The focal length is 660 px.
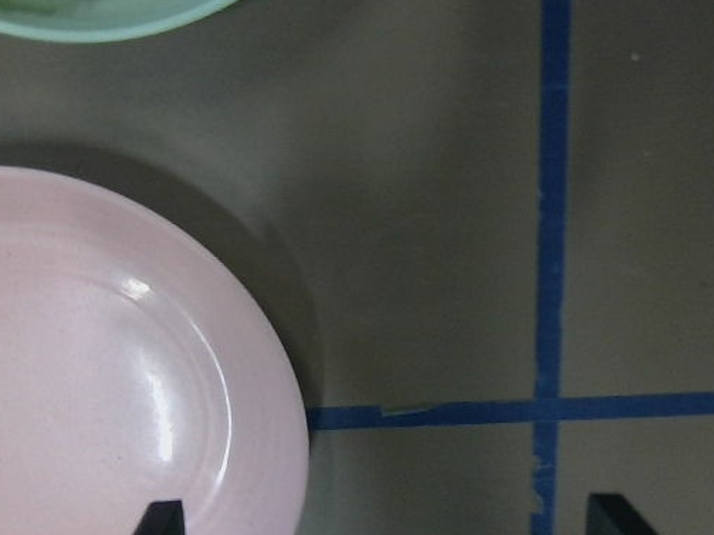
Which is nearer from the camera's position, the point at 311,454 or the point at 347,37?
the point at 347,37

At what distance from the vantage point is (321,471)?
0.861ft

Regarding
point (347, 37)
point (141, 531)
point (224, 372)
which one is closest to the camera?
point (141, 531)

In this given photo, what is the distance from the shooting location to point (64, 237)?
0.23m

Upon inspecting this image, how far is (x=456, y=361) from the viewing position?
252 millimetres

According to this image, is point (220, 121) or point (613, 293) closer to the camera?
point (220, 121)

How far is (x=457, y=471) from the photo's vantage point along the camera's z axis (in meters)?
0.26

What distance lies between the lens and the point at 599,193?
9.35 inches

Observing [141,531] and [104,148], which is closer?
[141,531]

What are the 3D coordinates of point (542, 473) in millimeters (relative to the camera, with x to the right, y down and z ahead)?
(74, 82, 265)

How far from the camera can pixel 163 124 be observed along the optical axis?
22.6cm

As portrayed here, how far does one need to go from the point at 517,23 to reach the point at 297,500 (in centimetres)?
18.4

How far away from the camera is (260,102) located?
0.23m

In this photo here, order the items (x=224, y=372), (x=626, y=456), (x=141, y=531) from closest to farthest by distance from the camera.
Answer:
1. (x=141, y=531)
2. (x=224, y=372)
3. (x=626, y=456)

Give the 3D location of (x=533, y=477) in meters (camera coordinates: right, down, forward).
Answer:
(0.070, 0.084, 0.265)

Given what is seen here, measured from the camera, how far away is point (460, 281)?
24.4cm

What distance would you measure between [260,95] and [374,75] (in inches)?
1.54

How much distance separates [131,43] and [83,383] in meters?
0.12

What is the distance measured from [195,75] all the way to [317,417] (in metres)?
0.13

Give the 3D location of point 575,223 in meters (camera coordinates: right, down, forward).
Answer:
(0.078, -0.016, 0.240)

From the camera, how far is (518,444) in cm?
26.1

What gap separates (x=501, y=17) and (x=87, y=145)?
0.485ft

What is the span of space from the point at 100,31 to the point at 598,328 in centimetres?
19.9
